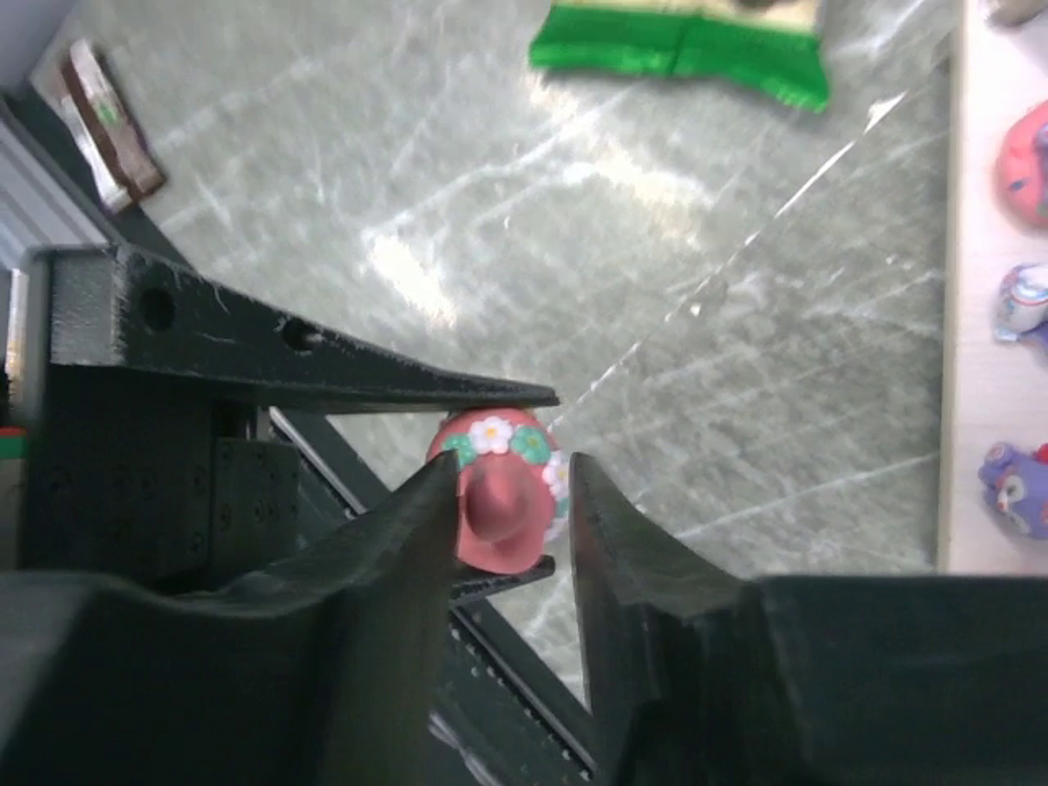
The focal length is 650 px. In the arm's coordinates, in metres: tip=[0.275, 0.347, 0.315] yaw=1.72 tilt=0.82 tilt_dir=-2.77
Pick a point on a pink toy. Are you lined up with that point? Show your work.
Pink toy: at (511, 462)
Spot straight below the gripper: (530, 456)
Gap right in the image ≈ -0.004 m
Gap up in the image ≈ 0.000 m
Image right, in the arm's axes = (cos(yaw), sin(yaw)) = (cos(1.72), sin(1.72)) = (-0.149, 0.989)
Image up, in the arm's axes = (-sin(yaw), cos(yaw)) = (-0.989, -0.149)
Move = gap right × image right + gap up × image up = -0.004 × (-0.149, 0.989) + 0.000 × (-0.989, -0.149) = (0.001, -0.004) m
Target = tip + move = (0.275, 0.347) + (0.001, -0.004) = (0.276, 0.343) m
Distance to move = √(0.001² + (-0.004)²) = 0.004 m
Lined up (within 0.02 m)? 0.004 < 0.02, so yes
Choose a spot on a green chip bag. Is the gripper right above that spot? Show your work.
Green chip bag: at (758, 45)
Spot straight below the gripper: (530, 456)
Gap right in the image ≈ 0.071 m
Gap up in the image ≈ 0.193 m
Image right, in the arm's axes = (cos(yaw), sin(yaw)) = (cos(1.72), sin(1.72)) = (-0.149, 0.989)
Image up, in the arm's axes = (-sin(yaw), cos(yaw)) = (-0.989, -0.149)
Move = gap right × image right + gap up × image up = 0.071 × (-0.149, 0.989) + 0.193 × (-0.989, -0.149) = (-0.201, 0.041) m
Target = tip + move = (0.275, 0.347) + (-0.201, 0.041) = (0.074, 0.388) m
Distance to move = √((-0.201)² + 0.041²) = 0.205 m
Lined up (within 0.02 m)? 0.205 ≥ 0.02, so no
